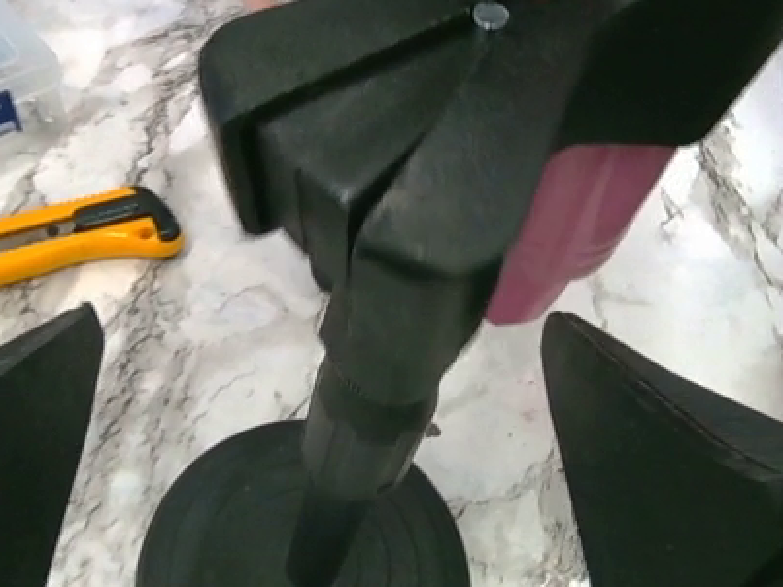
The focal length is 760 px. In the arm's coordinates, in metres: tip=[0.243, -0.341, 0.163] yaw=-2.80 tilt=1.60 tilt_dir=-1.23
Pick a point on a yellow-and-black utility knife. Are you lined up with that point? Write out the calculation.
Yellow-and-black utility knife: at (125, 224)
Spot straight below the gripper: (305, 577)
Error right in the image ≈ -0.082 m
Error up in the image ≈ 0.135 m
Image right, in the arm's axes = (cos(yaw), sin(yaw)) = (cos(-2.80), sin(-2.80)) = (-0.942, -0.335)
Image up, in the arm's axes = (-sin(yaw), cos(yaw)) = (0.335, -0.942)
Move = error right × image right + error up × image up = -0.082 × (-0.942, -0.335) + 0.135 × (0.335, -0.942) = (0.122, -0.100) m
Goal = tip + move = (0.243, -0.341) + (0.122, -0.100) = (0.365, -0.441) m
Length of the move = √(0.122² + (-0.100)²) = 0.158 m
Lined up (within 0.02 m)? 0.158 ≥ 0.02, so no
